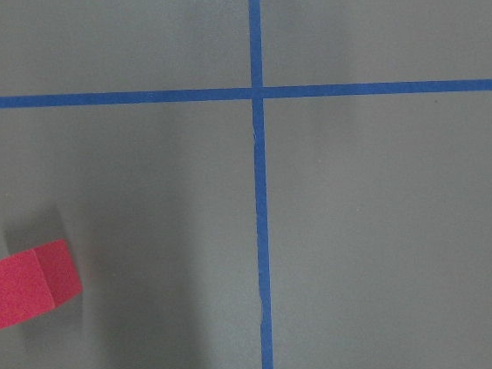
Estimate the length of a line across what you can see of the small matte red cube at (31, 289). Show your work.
Actual size ≈ 4.9 cm
Opposite edges: (17, 253), (40, 313)
Size in the image = sqrt((40 - 17)^2 + (313 - 253)^2) = 64 px
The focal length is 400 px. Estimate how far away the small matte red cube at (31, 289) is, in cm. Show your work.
Distance = focal length * actual size / size in the image = 400 * 4.9 / 64 = 30.6 cm
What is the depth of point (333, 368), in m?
0.36
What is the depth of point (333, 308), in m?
0.36
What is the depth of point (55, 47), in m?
0.34
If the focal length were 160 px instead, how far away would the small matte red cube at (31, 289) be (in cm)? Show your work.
Distance = focal length * actual size / size in the image = 160 * 4.9 / 64 = 12.2 cm
